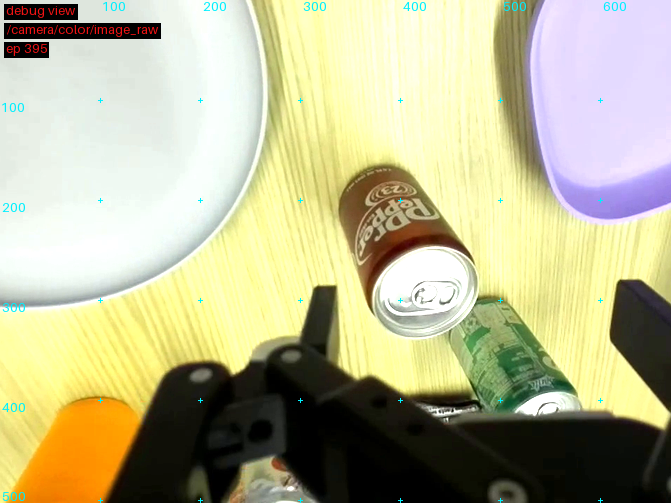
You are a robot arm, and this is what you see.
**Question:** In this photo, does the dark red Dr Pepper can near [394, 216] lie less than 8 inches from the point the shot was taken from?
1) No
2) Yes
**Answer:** 1

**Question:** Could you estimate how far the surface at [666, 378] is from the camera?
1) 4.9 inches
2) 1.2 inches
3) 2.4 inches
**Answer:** 1

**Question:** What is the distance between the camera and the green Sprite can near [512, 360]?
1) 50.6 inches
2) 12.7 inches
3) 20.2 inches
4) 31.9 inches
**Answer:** 2

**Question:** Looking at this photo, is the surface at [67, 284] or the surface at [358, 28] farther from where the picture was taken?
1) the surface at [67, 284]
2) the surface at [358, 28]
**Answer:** 1

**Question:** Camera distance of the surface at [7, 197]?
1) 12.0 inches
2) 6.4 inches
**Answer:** 1

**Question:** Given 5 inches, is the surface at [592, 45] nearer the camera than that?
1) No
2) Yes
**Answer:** 1

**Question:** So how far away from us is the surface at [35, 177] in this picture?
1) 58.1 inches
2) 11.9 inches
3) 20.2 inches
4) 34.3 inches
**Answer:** 2

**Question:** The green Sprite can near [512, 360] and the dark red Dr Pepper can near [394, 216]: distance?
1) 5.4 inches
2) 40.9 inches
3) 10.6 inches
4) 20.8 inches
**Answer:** 1

